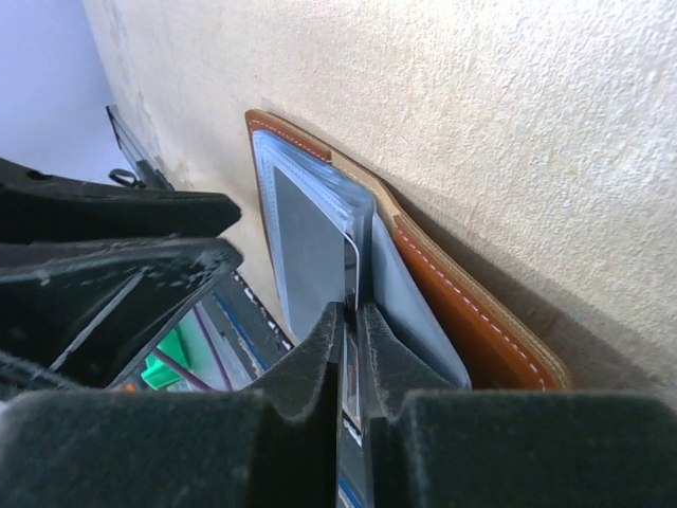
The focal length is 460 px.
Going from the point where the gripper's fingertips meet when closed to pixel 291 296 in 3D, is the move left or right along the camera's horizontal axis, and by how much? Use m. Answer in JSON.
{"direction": "left", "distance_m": 0.025}

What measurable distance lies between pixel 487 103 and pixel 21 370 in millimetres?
178

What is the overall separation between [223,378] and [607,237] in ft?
1.56

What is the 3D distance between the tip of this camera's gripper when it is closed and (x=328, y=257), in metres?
0.02

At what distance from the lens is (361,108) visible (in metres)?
0.13

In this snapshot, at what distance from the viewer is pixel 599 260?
8.0cm

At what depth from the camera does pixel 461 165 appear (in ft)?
0.34

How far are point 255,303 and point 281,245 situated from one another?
134mm

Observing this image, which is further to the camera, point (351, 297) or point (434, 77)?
point (351, 297)

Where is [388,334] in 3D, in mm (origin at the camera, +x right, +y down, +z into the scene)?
(12, 19, 108)

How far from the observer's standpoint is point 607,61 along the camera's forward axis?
0.07 meters

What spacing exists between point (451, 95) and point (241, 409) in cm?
8.4

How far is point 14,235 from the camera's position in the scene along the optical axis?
0.19 metres

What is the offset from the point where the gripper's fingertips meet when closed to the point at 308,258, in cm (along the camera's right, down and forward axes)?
(-1.5, -1.6, 2.4)

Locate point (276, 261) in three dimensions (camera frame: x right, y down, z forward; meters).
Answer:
(-0.027, 0.004, 0.204)

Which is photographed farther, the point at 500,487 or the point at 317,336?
the point at 317,336

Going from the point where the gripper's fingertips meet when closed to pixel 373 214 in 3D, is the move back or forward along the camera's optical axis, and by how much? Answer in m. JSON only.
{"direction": "back", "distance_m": 0.020}

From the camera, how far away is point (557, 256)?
8.8cm

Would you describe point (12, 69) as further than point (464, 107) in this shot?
Yes

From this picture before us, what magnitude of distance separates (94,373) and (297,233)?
99mm

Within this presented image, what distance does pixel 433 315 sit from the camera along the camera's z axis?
0.365 feet

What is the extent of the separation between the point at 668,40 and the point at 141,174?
54.1 cm

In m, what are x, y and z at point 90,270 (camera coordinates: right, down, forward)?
(-0.087, 0.006, 0.163)

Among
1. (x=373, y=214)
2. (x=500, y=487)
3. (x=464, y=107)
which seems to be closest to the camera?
(x=500, y=487)

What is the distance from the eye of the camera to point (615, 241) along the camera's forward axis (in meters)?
0.08

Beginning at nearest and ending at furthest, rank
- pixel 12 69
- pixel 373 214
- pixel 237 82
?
pixel 373 214 → pixel 237 82 → pixel 12 69

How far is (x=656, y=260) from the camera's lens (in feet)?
0.23
